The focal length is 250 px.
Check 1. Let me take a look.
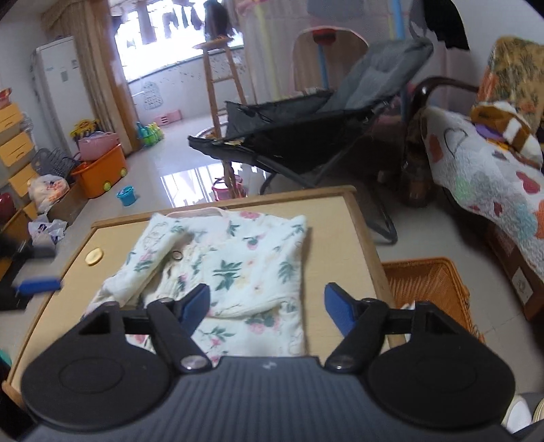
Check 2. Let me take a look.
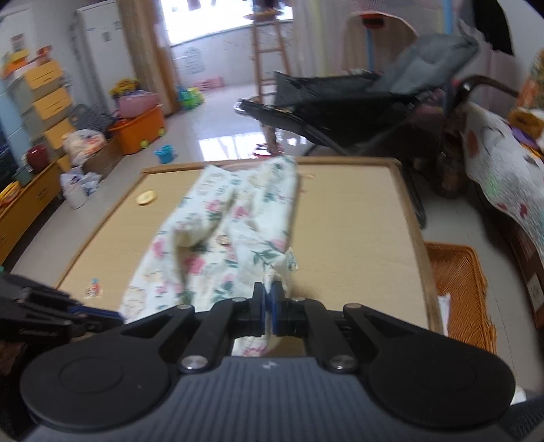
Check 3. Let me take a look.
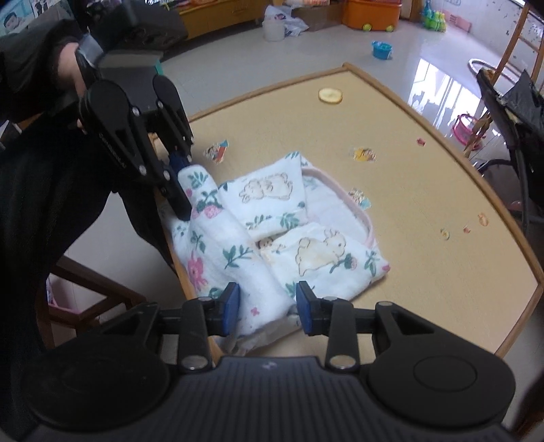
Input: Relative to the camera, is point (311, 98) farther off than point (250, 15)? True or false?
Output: false
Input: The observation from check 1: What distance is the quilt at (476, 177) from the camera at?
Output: approximately 0.55 m
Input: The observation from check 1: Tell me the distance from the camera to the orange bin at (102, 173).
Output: approximately 1.80 m
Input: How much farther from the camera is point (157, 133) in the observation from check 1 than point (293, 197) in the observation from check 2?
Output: 2.47 m
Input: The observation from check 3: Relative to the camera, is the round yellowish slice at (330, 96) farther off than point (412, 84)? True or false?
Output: false
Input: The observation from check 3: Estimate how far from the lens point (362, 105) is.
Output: approximately 0.32 m
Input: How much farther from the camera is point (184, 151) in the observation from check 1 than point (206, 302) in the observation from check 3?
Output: 2.14 m
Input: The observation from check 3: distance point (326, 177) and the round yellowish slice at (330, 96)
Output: approximately 0.17 m
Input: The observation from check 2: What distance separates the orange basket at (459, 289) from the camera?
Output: approximately 0.54 m
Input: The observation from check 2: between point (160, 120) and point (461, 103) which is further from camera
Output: point (160, 120)
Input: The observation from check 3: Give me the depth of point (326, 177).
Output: approximately 0.25 m
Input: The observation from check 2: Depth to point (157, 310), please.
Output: approximately 0.23 m
